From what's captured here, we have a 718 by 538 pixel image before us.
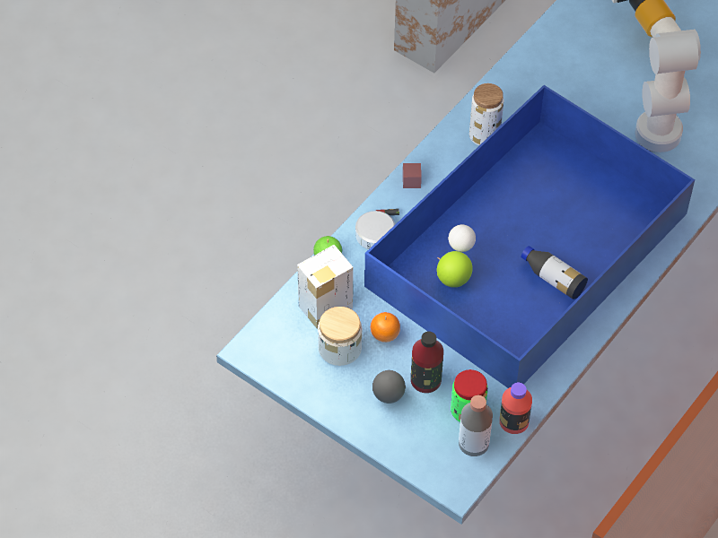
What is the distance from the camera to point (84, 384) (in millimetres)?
4700

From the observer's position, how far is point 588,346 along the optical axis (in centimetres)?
398.7

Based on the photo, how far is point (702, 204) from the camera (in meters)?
4.202

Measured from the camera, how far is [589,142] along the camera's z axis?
4252mm

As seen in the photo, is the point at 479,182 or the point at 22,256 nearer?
the point at 479,182

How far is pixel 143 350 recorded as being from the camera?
4.759 meters

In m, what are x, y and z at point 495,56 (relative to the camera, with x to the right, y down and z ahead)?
(0.375, -0.583, 5.324)

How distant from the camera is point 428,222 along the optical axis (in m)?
4.140

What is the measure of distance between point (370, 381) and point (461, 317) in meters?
0.245

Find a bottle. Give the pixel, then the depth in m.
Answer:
(475, 427), 3.745 m

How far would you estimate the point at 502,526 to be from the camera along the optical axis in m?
4.486

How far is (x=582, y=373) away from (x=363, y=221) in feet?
1.865

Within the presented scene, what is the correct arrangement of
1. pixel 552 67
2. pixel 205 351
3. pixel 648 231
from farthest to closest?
pixel 205 351 → pixel 552 67 → pixel 648 231

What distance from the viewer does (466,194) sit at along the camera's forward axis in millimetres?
4209

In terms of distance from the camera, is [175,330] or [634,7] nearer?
[634,7]

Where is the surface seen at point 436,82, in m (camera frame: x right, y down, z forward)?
(0.210, -0.504, 5.266)

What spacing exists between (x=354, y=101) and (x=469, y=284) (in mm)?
1275

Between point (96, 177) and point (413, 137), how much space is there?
83.9cm
